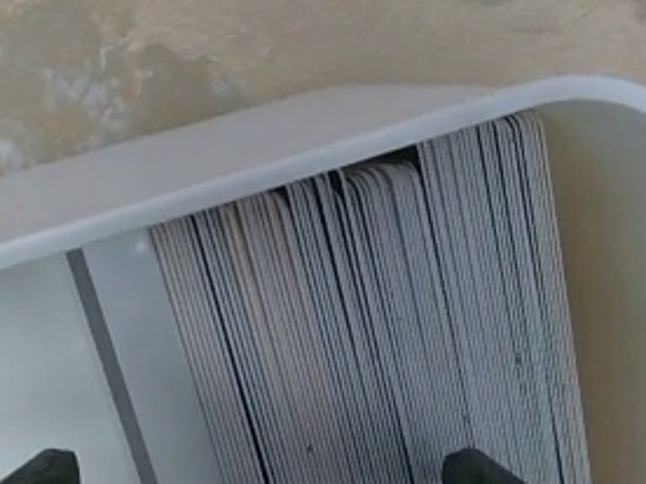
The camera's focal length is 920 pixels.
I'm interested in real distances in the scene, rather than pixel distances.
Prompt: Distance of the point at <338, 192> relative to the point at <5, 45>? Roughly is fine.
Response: 3 inches.

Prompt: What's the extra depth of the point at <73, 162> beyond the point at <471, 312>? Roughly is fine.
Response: 1 inch.

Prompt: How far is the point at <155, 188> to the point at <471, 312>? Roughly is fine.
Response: 2 inches.

